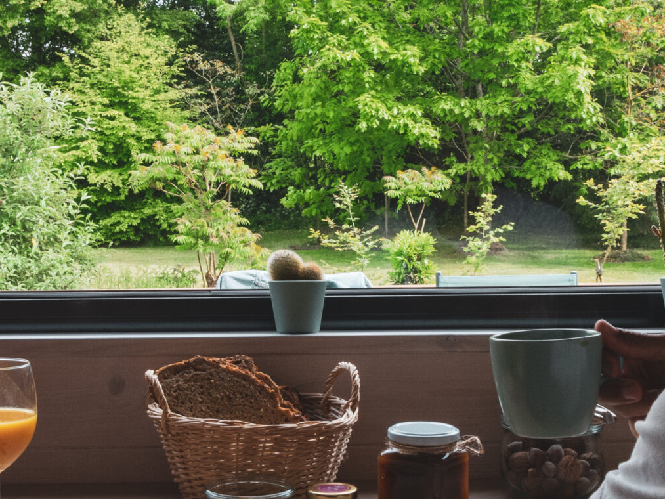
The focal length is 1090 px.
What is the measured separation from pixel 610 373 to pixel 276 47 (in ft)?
3.01

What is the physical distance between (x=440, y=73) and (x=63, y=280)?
0.77m

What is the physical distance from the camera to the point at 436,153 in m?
1.97

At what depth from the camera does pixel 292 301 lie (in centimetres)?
179

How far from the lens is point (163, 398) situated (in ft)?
5.11

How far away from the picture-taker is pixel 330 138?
1954 millimetres

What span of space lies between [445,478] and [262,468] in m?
0.26

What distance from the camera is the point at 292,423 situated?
1563 mm

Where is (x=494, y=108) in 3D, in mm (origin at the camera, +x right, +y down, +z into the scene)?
(291, -254, 1970)

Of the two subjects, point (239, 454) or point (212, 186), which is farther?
point (212, 186)

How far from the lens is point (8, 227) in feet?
6.33

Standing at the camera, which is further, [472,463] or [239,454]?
[472,463]

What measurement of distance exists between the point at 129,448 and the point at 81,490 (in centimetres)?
10

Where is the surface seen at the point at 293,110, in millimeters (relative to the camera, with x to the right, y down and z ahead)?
(-72, -250, 1951)

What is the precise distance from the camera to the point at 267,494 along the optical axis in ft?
4.58

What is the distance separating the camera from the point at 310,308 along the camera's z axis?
180 cm

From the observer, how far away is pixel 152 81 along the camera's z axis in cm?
192

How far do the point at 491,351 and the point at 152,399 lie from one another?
0.57m

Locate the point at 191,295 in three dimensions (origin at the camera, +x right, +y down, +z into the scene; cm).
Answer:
(-25, 8, 192)

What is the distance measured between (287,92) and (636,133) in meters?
0.64

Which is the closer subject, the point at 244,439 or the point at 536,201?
the point at 244,439
